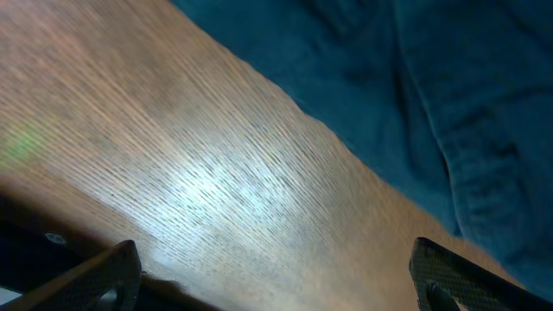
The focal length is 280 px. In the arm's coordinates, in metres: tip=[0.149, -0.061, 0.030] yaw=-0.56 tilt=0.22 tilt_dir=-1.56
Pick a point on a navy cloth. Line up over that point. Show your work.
Navy cloth: at (419, 73)
Spot straight below the gripper: (264, 171)
Offset right in the image ≈ 0.063 m
Offset up in the image ≈ 0.045 m
Image right, in the arm's axes = (cos(yaw), sin(yaw)) = (cos(-0.56), sin(-0.56)) = (0.847, -0.531)
Image up, in the arm's axes = (-sin(yaw), cos(yaw)) = (0.531, 0.847)
Move = offset right · image right + offset up · image up = 0.063 · (0.847, -0.531) + 0.045 · (0.531, 0.847) = (0.077, 0.005) m
Target = tip + move = (0.149, -0.061) + (0.077, 0.005) = (0.226, -0.056) m
Length of the move = √(0.077² + 0.005²) = 0.077 m
Lined up before the move (within 0.02 m)? 0.077 ≥ 0.02, so no
